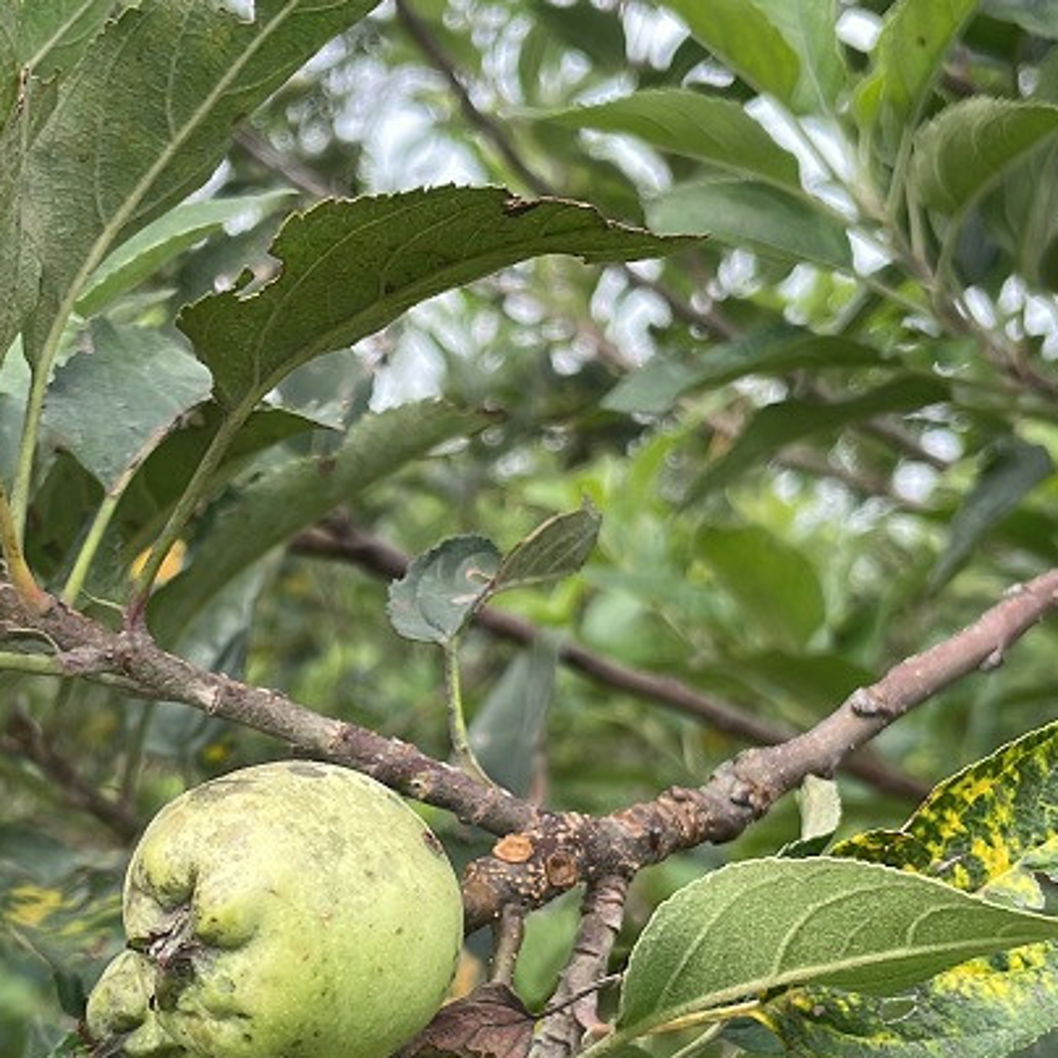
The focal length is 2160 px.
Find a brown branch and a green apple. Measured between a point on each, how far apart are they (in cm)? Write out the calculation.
Brown branch: at (912, 684), depth ≈ 38.0 cm
Green apple: at (294, 920), depth ≈ 27.8 cm
Gap in the image plane ≈ 10.8 cm
Depth gap = 38.0 - 27.8 = 10.2 cm
Straight-line distance = √(gap in the image plane² + depth gap²) = √(10.8² + 10.2²) = 14.9 cm
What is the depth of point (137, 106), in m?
0.323
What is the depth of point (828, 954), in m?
0.291
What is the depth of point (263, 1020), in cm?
27.8
